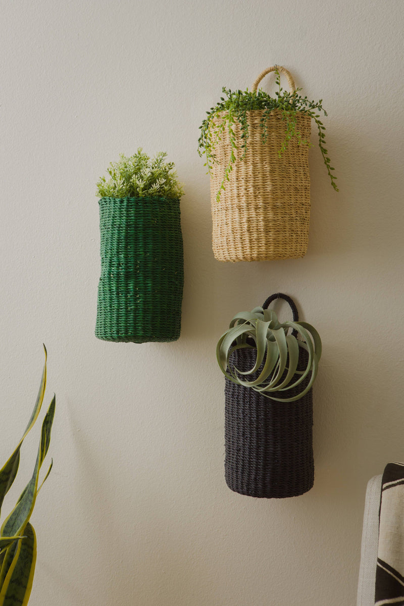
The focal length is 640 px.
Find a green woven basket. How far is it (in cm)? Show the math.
Position in the image: (140, 270)
Edge pixels: (139, 342), (142, 197)
Apparent size = sqrt((142 - 139)^2 + (342 - 197)^2) = 145 px
Actual size ≈ 30.7 cm
Depth = focal length * actual size / apparent size = 640 * 30.7 / 145 = 135.5 cm
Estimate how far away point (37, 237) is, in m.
1.593
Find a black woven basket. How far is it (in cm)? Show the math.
Position in the image: (268, 434)
Edge pixels: (266, 300), (270, 498)
Apparent size = sqrt((270 - 266)^2 + (498 - 300)^2) = 198 px
Actual size ≈ 40.3 cm
Depth = focal length * actual size / apparent size = 640 * 40.3 / 198 = 130.3 cm
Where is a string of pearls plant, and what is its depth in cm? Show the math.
Position in the image: (266, 105)
Edge pixels: (200, 130), (326, 114)
Apparent size = sqrt((326 - 200)^2 + (130 - 114)^2) = 127 px
Actual size ≈ 25.6 cm
Depth = focal length * actual size / apparent size = 640 * 25.6 / 127 = 129.0 cm
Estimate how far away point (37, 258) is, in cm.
159.4
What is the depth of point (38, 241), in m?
1.591
